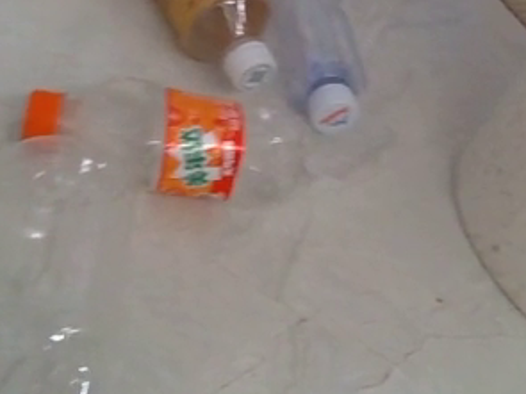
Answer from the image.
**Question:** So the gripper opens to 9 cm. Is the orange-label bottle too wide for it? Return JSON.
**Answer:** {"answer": false}

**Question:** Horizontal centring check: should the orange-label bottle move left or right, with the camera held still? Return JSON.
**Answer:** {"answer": "right"}

